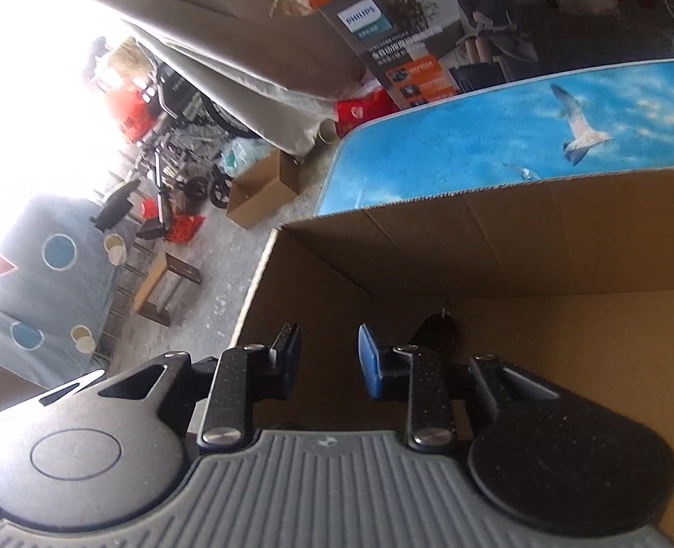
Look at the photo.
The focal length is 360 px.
Query: I want to know how far the point at column 617, row 303 is from the camera.
Result: 7.2 inches
Query: Depth to the point at column 452, row 250, please.
Result: 8.1 inches
Query: Estimate, in the real 3D scene, the distance from the point at column 301, row 150 to the point at column 568, row 12.
Result: 48.7 inches
Query: How far back from the lens is the point at column 301, row 150?
Result: 54.2 inches
